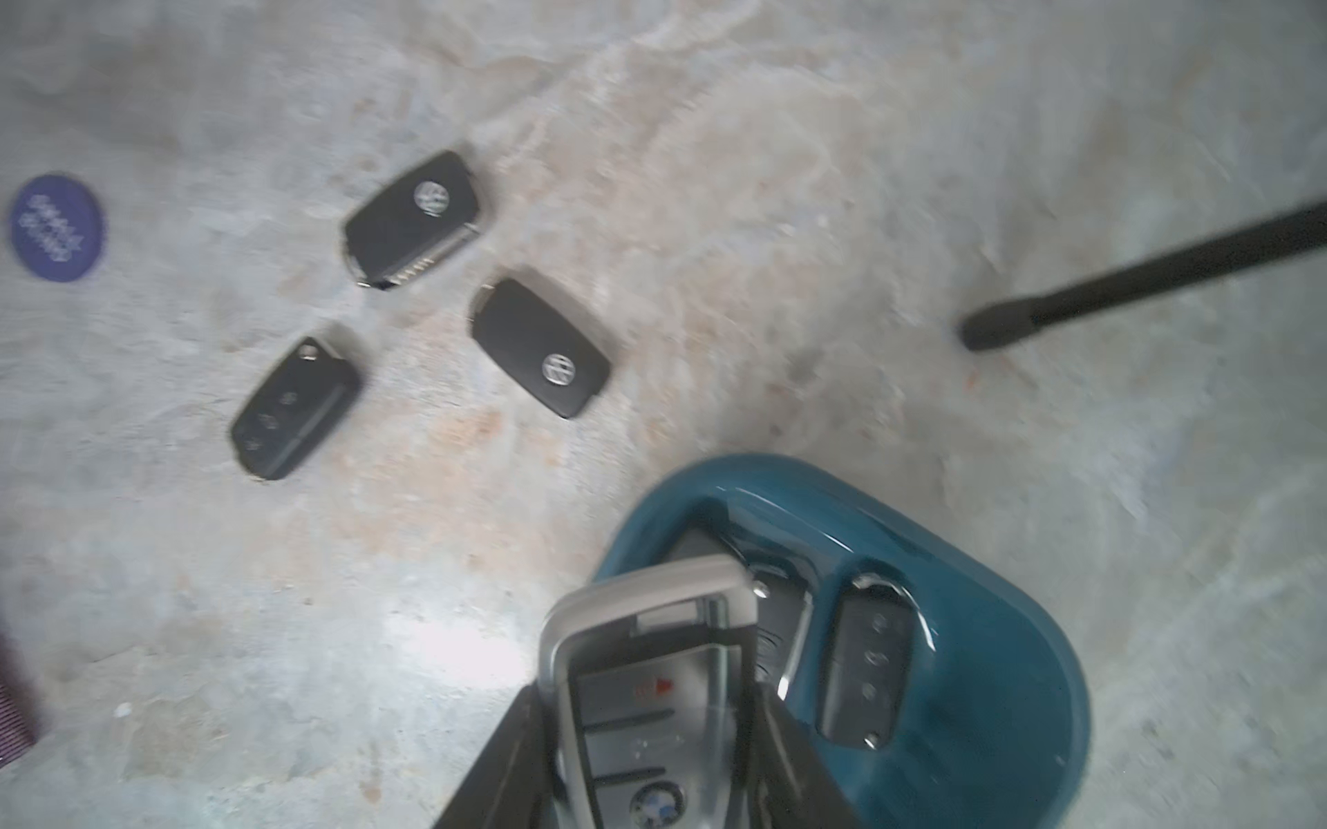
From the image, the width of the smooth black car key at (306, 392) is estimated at 3.8 cm.
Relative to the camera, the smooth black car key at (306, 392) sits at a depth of 21.7 cm.
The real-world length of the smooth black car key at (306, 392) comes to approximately 6.9 cm.
